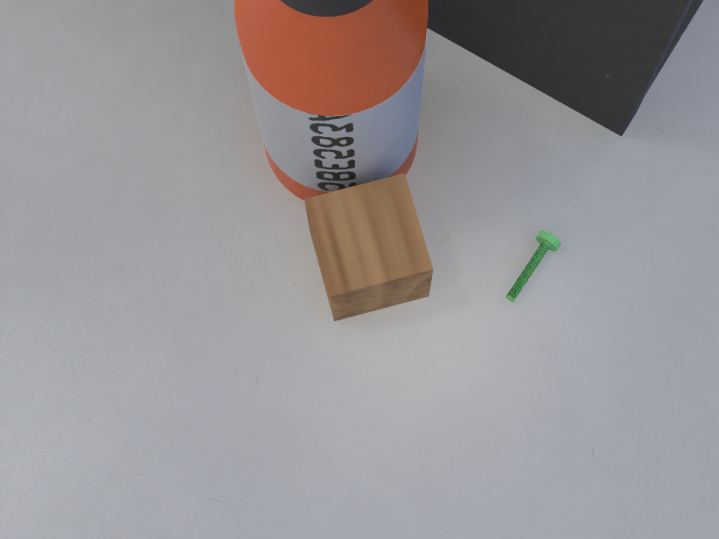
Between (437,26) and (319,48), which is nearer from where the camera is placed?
(319,48)

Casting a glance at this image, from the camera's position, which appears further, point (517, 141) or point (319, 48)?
point (517, 141)

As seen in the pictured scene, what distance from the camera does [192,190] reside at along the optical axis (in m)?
0.38

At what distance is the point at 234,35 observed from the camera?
1.282 ft

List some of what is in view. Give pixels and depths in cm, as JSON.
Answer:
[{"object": "bolt", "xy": [544, 245], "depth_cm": 36.5}]

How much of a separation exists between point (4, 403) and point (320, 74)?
0.470ft

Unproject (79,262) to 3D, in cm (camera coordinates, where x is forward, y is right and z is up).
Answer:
(37.1, -8.3, 0.2)

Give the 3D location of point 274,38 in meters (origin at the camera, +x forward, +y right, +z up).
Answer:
(0.287, -0.020, 0.053)

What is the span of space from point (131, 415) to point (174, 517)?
32 mm

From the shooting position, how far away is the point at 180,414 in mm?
358

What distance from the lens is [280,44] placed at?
0.29 metres

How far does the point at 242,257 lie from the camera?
0.37 m

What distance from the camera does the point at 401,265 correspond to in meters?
0.34

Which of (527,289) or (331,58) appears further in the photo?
(527,289)

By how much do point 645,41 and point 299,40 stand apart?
97mm

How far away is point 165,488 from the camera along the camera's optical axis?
1.156 feet

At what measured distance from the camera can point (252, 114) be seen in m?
0.38
